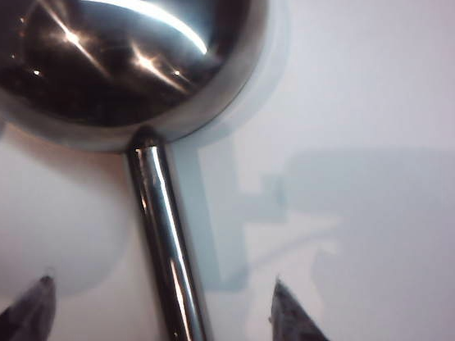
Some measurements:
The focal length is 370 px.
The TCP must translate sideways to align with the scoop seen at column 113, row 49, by 1.8 centimetres to the left.
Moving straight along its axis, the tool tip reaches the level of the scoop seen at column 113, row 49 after 5.1 centimetres.
